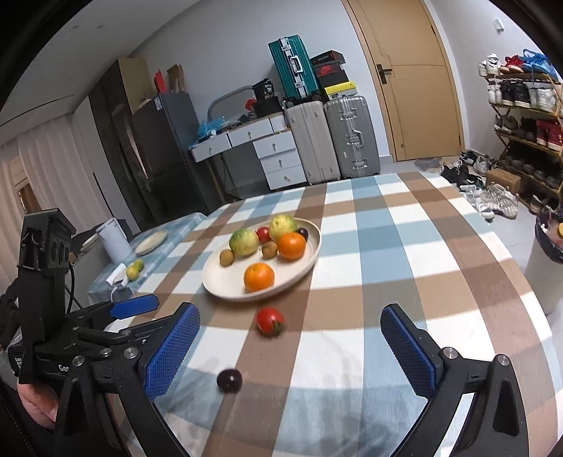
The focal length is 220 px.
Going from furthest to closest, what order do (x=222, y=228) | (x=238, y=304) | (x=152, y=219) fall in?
(x=152, y=219), (x=222, y=228), (x=238, y=304)

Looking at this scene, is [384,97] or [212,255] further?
[384,97]

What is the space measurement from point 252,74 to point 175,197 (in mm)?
1557

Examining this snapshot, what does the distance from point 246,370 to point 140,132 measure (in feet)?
8.398

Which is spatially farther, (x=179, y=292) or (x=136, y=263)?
(x=136, y=263)

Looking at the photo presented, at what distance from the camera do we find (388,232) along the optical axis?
318 millimetres

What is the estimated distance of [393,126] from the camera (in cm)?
189.1

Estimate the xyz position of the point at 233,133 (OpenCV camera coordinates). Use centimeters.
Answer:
(-42.8, -84.2, 178.8)

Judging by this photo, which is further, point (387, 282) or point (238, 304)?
point (238, 304)

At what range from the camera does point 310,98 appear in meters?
1.590

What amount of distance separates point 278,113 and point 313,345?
1851mm

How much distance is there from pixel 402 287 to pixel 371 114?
7.266 ft

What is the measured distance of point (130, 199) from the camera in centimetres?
245.3

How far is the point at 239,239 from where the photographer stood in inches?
14.21

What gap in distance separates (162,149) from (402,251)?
2.346m

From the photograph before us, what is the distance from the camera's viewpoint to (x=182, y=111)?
1.953 meters

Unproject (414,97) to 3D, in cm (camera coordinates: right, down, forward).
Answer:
(133.1, -138.2, 166.0)

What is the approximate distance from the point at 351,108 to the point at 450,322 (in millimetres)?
1719

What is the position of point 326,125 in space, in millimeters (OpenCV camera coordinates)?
(348, -836, 1606)

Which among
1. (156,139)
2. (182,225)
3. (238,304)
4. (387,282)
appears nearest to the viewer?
(387,282)

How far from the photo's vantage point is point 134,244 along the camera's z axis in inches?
44.41

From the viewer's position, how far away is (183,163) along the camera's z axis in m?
1.978

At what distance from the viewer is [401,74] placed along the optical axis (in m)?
1.568
